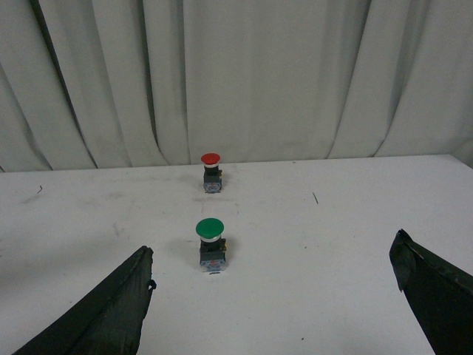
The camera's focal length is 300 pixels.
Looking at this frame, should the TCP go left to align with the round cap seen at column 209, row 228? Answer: yes
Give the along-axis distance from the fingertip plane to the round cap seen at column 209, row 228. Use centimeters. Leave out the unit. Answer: 23.3
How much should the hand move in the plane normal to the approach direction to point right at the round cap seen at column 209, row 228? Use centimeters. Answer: left 4.6; down 18.2
